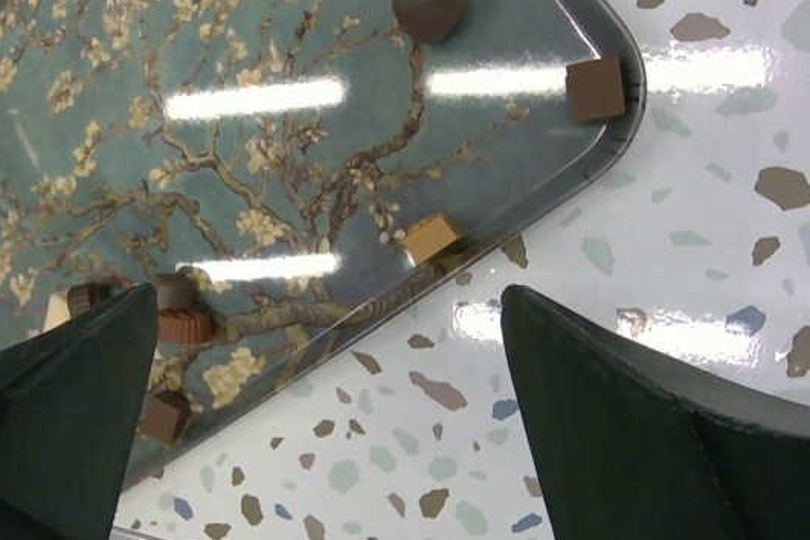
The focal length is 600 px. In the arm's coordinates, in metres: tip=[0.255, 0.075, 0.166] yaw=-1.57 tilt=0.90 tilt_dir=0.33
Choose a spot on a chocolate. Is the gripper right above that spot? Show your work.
Chocolate: pixel (432, 0)
Where the gripper would land: (442, 254)
Gap right in the image ~ -0.002 m
Gap up in the image ~ 0.108 m
Image right, in the arm's axes = (cos(yaw), sin(yaw)) = (cos(-1.57), sin(-1.57)) = (0.001, -1.000)
Image up, in the arm's axes = (-sin(yaw), cos(yaw)) = (1.000, 0.001)
Move = gap right * image right + gap up * image up = -0.002 * (0.001, -1.000) + 0.108 * (1.000, 0.001) = (0.108, 0.002) m
Goal = tip + move = (0.255, 0.075) + (0.108, 0.002) = (0.363, 0.077) m
Length of the move = sqrt(0.108**2 + 0.002**2) = 0.108 m
Lined up (within 0.02 m)? 0.108 >= 0.02, so no
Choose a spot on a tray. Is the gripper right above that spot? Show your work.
Tray: pixel (177, 81)
Where the gripper would land: (442, 254)
Gap right in the image ~ -0.150 m
Gap up in the image ~ 0.090 m
Image right, in the arm's axes = (cos(yaw), sin(yaw)) = (cos(-1.57), sin(-1.57)) = (0.001, -1.000)
Image up, in the arm's axes = (-sin(yaw), cos(yaw)) = (1.000, 0.001)
Move = gap right * image right + gap up * image up = -0.150 * (0.001, -1.000) + 0.090 * (1.000, 0.001) = (0.090, 0.150) m
Goal = tip + move = (0.255, 0.075) + (0.090, 0.150) = (0.345, 0.225) m
Length of the move = sqrt(0.090**2 + 0.150**2) = 0.175 m
Lined up (within 0.02 m)? 0.175 >= 0.02, so no
